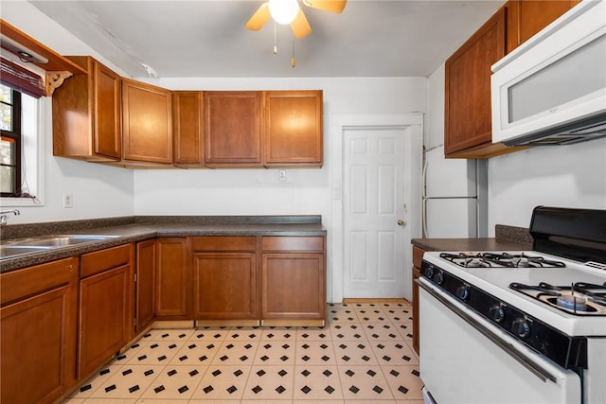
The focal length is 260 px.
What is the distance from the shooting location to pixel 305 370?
1794 mm

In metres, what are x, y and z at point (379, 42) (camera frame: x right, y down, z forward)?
(0.67, -1.41, 2.27)

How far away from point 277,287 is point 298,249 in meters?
0.40

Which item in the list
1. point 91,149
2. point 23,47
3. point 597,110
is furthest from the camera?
point 91,149

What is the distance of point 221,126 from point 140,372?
2113 mm

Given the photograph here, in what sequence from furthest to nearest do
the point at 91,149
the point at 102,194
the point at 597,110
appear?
the point at 102,194, the point at 91,149, the point at 597,110

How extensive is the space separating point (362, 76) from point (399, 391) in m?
2.88

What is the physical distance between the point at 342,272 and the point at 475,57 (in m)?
2.27

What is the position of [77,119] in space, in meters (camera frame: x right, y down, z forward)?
(-1.76, -0.64, 2.01)

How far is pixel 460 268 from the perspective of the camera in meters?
1.16

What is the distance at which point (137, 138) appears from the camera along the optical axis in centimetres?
241

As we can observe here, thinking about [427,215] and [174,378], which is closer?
[174,378]

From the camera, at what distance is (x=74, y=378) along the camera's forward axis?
5.01ft

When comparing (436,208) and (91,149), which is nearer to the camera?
(91,149)

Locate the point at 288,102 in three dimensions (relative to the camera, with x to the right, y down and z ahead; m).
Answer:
(-0.15, -0.99, 2.56)

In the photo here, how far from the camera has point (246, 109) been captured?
2.57 m

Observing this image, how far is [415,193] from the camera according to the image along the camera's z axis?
2.92 metres

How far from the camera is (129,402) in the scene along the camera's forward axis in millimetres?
1521

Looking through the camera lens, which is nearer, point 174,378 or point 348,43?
point 174,378

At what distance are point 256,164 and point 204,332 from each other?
1638 mm

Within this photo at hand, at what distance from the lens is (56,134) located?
2018mm

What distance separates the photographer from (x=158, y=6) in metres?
1.85

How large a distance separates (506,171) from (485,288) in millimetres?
1294
